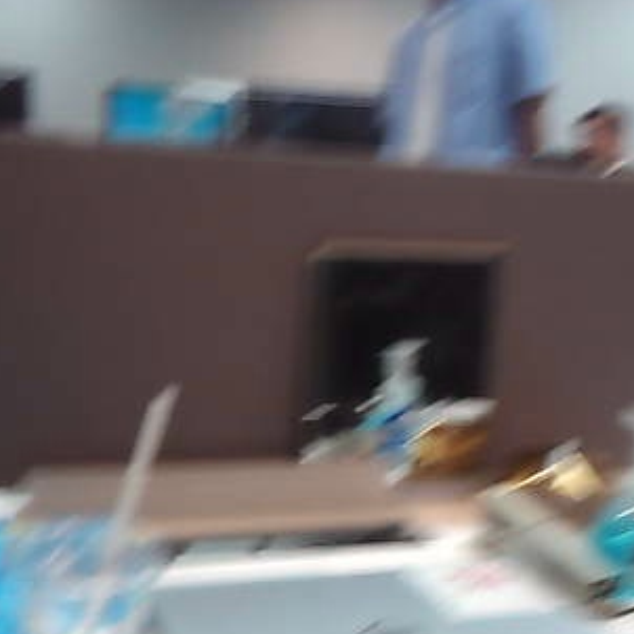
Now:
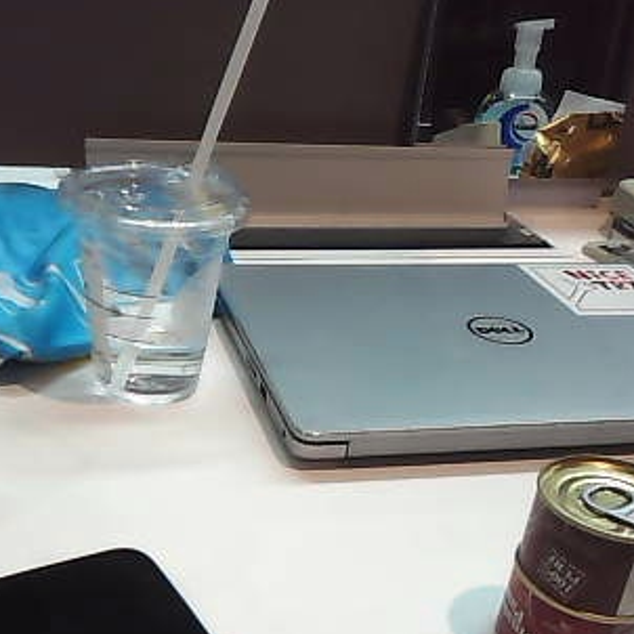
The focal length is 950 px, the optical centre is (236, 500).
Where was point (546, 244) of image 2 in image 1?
[431, 538]
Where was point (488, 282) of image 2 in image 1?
[374, 591]
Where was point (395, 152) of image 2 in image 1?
[293, 470]
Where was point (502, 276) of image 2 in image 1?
[386, 585]
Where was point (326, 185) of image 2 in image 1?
[237, 498]
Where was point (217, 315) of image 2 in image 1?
[145, 633]
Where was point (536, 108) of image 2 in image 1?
[410, 415]
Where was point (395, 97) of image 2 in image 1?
[291, 422]
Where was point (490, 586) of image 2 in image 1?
out of view
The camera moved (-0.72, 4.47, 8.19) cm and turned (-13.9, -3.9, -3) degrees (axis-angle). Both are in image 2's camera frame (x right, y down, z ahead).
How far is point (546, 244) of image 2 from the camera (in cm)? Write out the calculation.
Same point in image 1: (431, 538)
Lens distortion: small
Without the rotation = (431, 538) rotated by (13.9, 3.9, 3) degrees = (508, 316)
Shift in y = 316 - 244 = 72 px
Pixels from centre = 316 - 500 = -184 px
Depth = (focal length * move down - pixels from centre * move ahead) / shift = (950 * 4.47 - (-184) * 8.19) / 72 = (4246.5 - (-1506.96)) / 72 = 5753.46 / 72 = 79.9 cm
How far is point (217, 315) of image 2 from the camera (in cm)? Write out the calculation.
Same point in image 1: (145, 633)
Lens distortion: small
Without the rotation = (145, 633) rotated by (13.9, 3.9, 3) degrees = (210, 398)
Shift in y = 398 - 315 = 83 px
Pixels from centre = 398 - 500 = -102 px
Depth = (focal length * move down - pixels from centre * move ahead) / shift = (950 * 4.47 - (-102) * 8.19) / 83 = (4246.5 - (-835.38)) / 83 = 5081.88 / 83 = 61.2 cm
